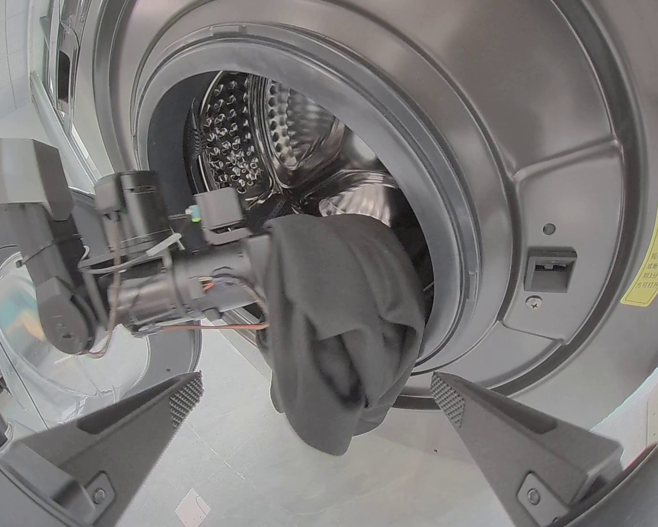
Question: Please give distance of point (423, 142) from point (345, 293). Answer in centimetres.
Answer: approximately 8.3 cm

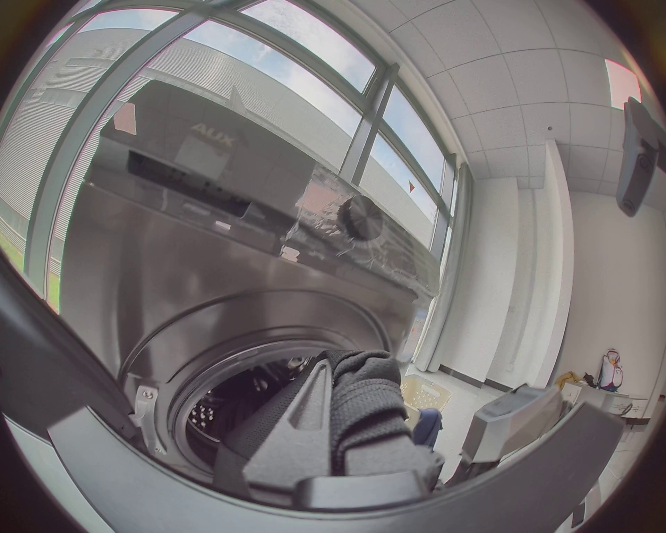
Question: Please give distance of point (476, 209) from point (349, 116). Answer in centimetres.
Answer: approximately 213.9 cm

